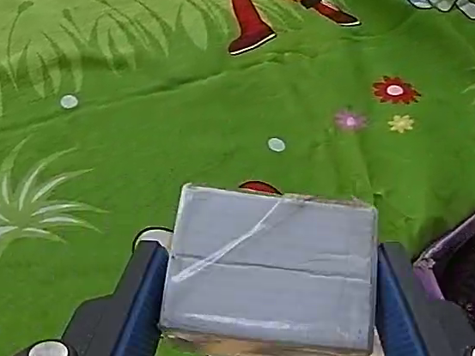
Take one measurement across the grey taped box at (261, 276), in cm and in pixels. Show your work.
Actual size ≈ 4.3 cm
Edge pixels: (168, 266), (373, 289)
Apparent size = √((373 − 168)² + (289 − 266)²) = 206 px
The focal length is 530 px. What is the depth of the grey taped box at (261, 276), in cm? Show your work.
Distance from the camera = focal length × actual size / apparent size = 530 × 4.3 / 206 = 11.1 cm
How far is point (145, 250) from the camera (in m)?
0.11
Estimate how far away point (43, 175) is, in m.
0.26
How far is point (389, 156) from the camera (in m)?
0.32
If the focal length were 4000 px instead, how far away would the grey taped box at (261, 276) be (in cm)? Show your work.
Distance from the camera = focal length × actual size / apparent size = 4000 × 4.3 / 206 = 83.5 cm
